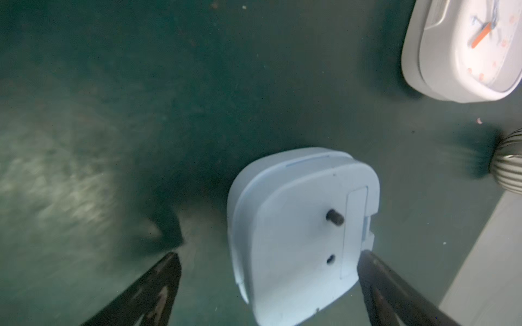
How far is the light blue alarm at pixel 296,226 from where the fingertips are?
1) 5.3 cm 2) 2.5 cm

2

